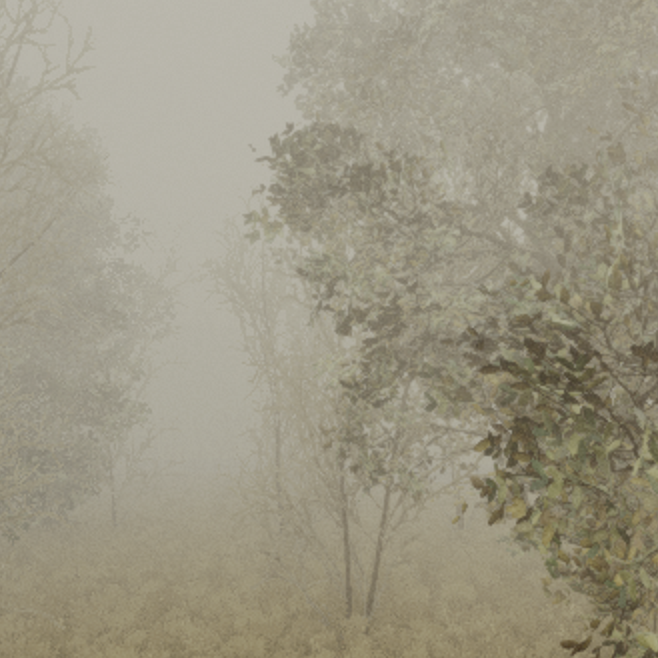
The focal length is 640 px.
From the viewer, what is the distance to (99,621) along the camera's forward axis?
12.4m

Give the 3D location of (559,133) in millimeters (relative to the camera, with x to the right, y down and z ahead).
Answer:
(3811, -3241, 10665)

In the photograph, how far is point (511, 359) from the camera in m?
6.35

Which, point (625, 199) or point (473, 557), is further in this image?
point (473, 557)

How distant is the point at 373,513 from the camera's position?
23281 millimetres

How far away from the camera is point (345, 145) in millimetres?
9259

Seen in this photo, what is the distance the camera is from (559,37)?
9.21 meters

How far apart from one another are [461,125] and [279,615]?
933 centimetres

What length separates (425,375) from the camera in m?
7.81

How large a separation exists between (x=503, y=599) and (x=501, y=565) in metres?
2.26

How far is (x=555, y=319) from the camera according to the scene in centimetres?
552

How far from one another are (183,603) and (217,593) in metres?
0.81

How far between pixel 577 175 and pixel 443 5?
3784 mm

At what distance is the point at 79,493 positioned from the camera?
21.7 m

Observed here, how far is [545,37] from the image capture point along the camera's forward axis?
978 centimetres

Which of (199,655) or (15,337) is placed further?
(15,337)

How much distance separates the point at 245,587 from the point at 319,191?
8976 mm

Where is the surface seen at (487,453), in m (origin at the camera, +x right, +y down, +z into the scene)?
(1.40, 1.10, 5.65)

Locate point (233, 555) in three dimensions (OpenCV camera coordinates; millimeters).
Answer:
(-2612, 6153, 17297)

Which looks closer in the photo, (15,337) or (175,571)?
(175,571)

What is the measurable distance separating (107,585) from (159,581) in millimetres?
1313

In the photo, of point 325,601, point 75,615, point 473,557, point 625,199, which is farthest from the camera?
point 473,557

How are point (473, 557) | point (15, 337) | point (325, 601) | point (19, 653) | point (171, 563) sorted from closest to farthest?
point (19, 653) < point (325, 601) < point (473, 557) < point (171, 563) < point (15, 337)
